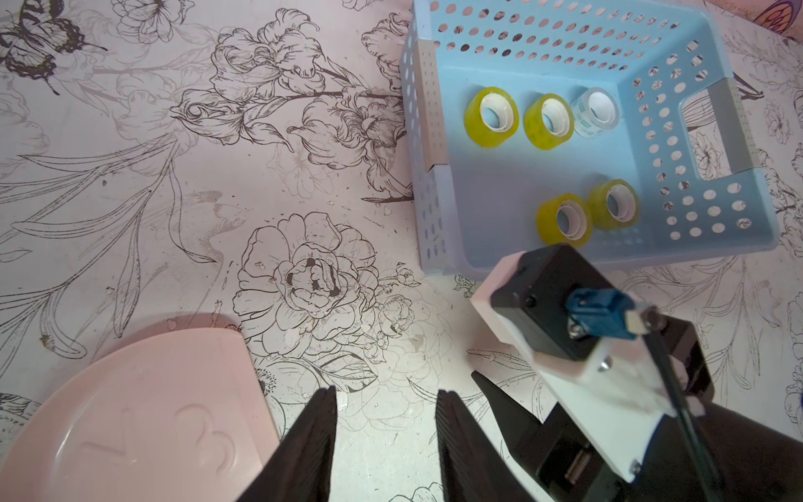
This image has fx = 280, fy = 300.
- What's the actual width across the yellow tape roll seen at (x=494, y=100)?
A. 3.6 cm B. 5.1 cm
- B
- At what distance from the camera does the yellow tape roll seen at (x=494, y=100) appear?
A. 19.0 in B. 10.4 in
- B
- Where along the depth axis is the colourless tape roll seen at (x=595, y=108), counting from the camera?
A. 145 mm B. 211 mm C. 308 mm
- C
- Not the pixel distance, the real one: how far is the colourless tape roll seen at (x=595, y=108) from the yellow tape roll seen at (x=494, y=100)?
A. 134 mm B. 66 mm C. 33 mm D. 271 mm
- A
